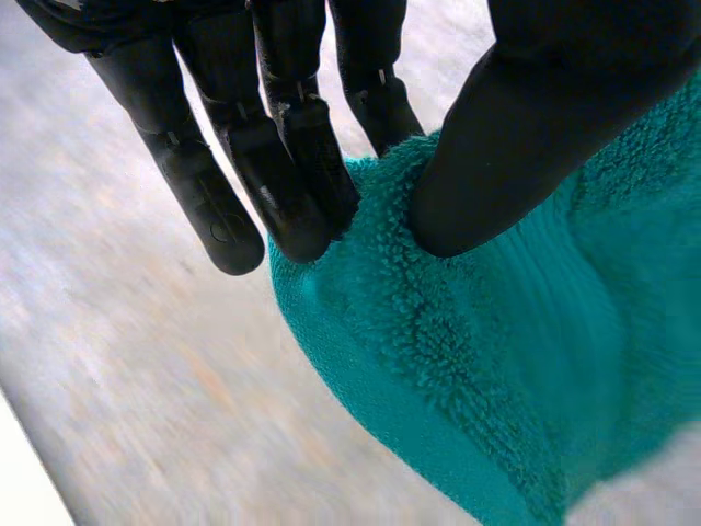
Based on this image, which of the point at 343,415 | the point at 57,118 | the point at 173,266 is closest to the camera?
the point at 343,415

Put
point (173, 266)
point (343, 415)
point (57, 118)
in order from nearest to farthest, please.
point (343, 415) → point (173, 266) → point (57, 118)

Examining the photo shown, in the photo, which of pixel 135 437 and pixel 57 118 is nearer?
pixel 135 437

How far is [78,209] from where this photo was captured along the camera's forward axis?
0.667 metres

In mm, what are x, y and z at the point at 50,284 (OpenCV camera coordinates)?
(-446, 26, 632)

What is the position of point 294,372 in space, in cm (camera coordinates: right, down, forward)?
(-7.1, 13.0, 53.1)

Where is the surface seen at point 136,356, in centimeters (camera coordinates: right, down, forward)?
(-28.9, 12.1, 57.5)

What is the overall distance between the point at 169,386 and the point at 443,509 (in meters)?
0.362

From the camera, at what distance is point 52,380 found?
1.908 ft

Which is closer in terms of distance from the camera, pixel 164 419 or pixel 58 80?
pixel 164 419

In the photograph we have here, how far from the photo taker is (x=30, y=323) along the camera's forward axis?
620 millimetres

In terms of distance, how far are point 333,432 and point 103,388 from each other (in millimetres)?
317

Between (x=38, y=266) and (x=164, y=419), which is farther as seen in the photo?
(x=38, y=266)

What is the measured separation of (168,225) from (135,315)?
14.0 centimetres

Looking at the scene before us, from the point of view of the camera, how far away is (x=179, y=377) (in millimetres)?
555

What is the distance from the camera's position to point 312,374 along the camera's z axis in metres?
0.527

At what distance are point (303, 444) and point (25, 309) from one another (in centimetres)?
46.7

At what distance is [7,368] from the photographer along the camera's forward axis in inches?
23.63

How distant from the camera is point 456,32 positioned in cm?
67.6

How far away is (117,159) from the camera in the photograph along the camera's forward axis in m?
0.688

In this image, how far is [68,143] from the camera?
2.338 ft

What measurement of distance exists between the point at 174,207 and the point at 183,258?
0.291ft

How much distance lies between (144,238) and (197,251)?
0.095 metres
